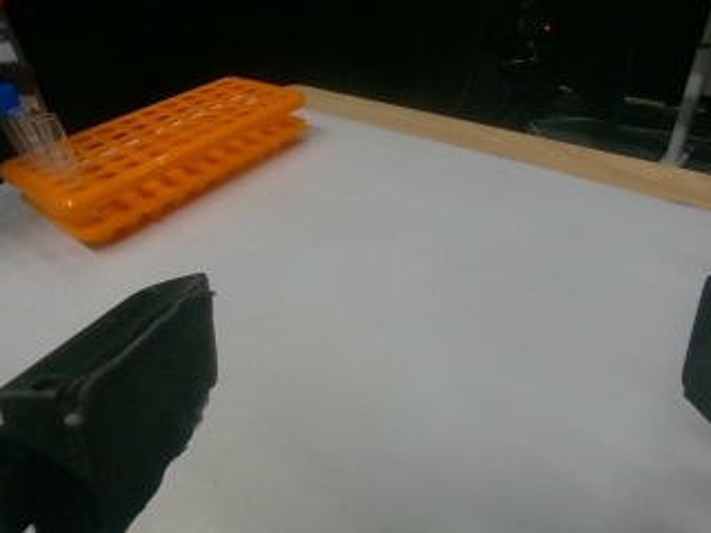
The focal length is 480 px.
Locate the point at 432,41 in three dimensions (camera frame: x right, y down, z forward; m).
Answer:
(0.242, -0.707, 1.492)

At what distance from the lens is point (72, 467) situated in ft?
0.194

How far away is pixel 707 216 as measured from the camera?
32.8cm

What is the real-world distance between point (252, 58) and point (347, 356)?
4.043ft

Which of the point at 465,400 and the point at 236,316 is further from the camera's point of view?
the point at 236,316

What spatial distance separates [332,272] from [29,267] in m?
0.235

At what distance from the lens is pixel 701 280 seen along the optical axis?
28.0cm

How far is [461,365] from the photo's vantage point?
25.9cm

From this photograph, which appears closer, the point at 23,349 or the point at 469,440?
the point at 469,440

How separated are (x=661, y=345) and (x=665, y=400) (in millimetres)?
37

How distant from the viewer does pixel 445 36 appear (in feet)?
4.816

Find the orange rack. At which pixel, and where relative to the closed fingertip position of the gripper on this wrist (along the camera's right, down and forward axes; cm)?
(163, 143), offset (-18.1, -11.1, 31.3)

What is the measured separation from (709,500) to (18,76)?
488mm

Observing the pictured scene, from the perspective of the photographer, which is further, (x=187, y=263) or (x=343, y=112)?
(x=343, y=112)

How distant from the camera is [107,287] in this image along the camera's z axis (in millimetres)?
354

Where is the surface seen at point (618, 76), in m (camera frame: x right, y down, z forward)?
(0.854, -0.617, 1.486)

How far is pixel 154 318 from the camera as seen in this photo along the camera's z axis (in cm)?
7.3

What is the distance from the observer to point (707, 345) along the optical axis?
0.075m
